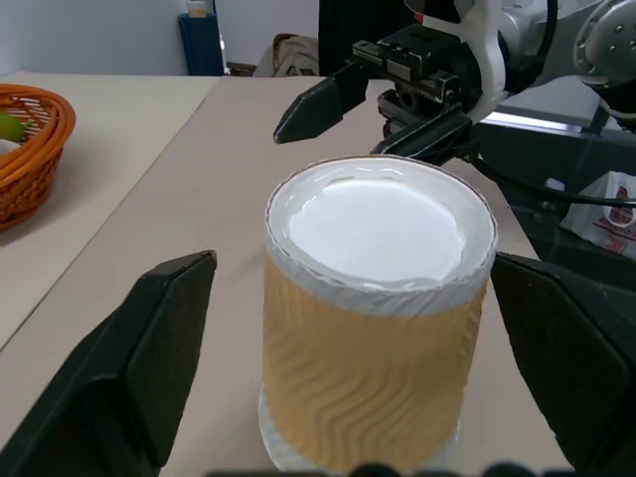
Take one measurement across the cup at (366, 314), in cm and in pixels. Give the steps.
Physical size ≈ 5.9 cm
Endpoints: (263, 311), (479, 318)
Size in the image = √((479 − 263)² + (318 − 311)²) = 216 px
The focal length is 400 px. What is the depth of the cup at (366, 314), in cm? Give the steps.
Distance = focal length × physical size ÷ size in the image = 400 × 5.9 ÷ 216 = 10.9 cm
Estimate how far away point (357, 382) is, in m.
0.102
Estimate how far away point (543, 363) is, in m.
0.079
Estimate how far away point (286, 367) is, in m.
0.114
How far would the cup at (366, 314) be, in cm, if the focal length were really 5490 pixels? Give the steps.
Distance = focal length × physical size ÷ size in the image = 5490 × 5.9 ÷ 216 = 150.0 cm
